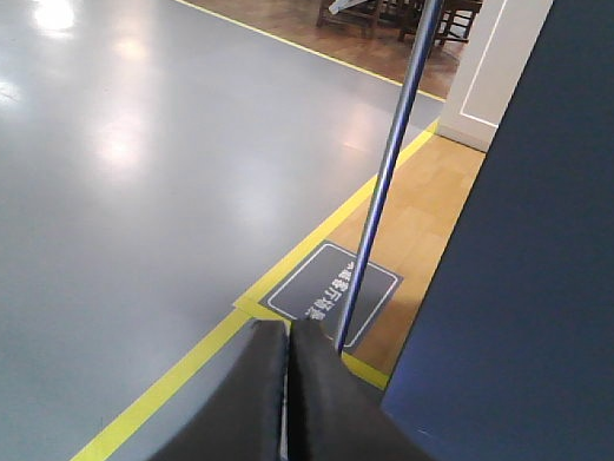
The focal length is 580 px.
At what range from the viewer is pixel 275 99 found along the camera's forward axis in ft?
10.068

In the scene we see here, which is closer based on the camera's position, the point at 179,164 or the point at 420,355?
the point at 420,355

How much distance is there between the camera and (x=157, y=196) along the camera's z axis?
206.5 centimetres

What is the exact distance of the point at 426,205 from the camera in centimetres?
242.7

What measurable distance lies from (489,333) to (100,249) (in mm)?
1393

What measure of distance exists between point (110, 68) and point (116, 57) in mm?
177

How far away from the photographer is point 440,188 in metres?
2.594

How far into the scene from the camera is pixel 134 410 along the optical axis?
131.8cm

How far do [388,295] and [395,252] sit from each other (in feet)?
0.850

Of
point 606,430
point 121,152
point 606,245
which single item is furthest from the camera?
point 121,152

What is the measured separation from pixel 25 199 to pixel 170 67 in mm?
1494

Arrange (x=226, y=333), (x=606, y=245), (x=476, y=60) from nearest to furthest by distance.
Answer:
(x=606, y=245) → (x=226, y=333) → (x=476, y=60)

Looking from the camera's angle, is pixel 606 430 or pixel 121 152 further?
pixel 121 152

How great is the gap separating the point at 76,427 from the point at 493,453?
2.999ft

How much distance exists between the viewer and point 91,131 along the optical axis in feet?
7.736

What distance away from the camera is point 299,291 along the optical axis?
1.777 metres

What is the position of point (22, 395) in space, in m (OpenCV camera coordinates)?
(-0.625, 0.363, 1.291)

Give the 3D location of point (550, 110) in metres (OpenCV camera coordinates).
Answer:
(0.208, -0.103, 0.508)

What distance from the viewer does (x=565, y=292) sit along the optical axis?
0.575 metres

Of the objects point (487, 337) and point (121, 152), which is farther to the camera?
point (121, 152)

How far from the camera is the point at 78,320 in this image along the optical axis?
150.4cm

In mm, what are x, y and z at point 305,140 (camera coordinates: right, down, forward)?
(-5, -416, 2711)

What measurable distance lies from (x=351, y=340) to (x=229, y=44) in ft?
8.541
